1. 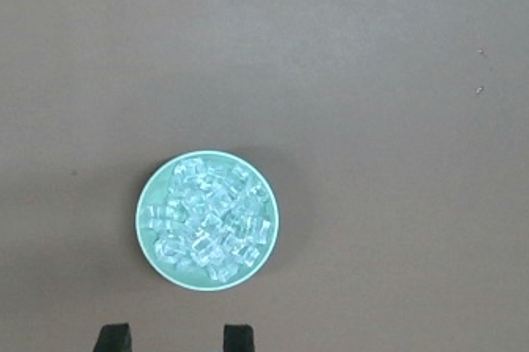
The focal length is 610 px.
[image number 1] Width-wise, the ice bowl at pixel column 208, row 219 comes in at 5 in.
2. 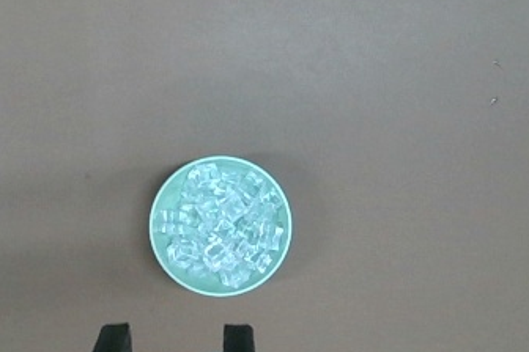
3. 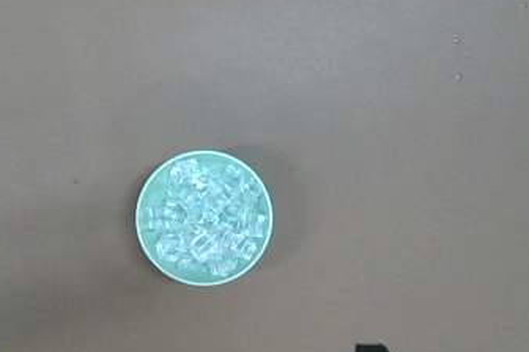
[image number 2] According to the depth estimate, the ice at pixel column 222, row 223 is 23 in from the camera.
